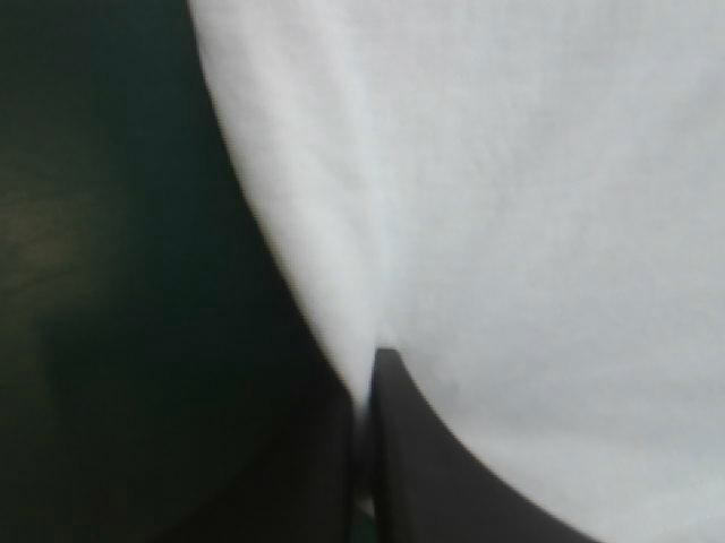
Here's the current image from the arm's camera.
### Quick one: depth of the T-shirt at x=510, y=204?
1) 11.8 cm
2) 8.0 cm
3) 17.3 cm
1) 11.8 cm

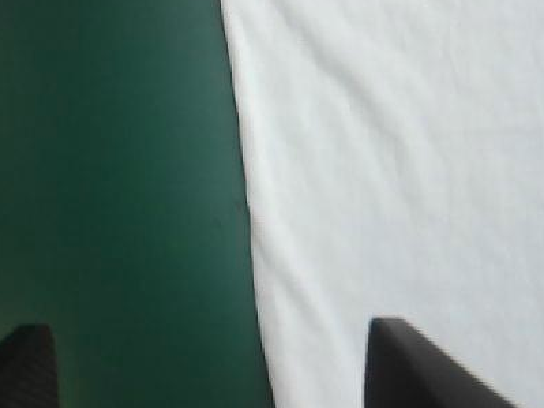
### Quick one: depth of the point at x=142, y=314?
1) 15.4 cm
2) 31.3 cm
2) 31.3 cm

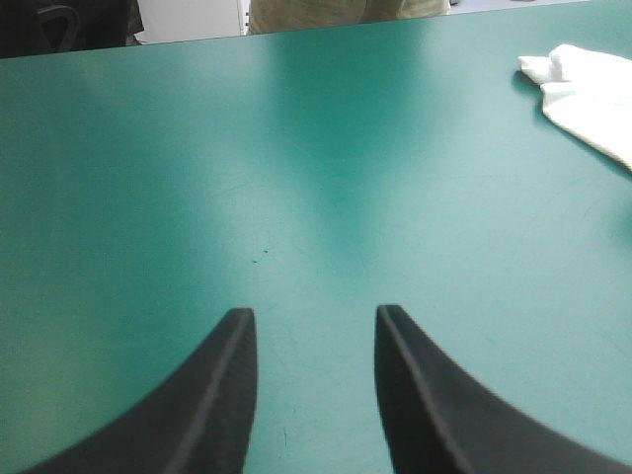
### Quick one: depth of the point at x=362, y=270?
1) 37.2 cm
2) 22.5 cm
1) 37.2 cm

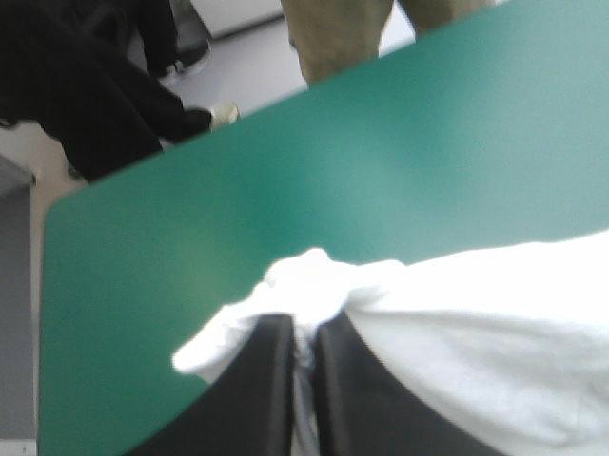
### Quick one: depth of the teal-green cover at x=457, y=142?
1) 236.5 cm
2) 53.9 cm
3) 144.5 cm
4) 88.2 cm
2) 53.9 cm

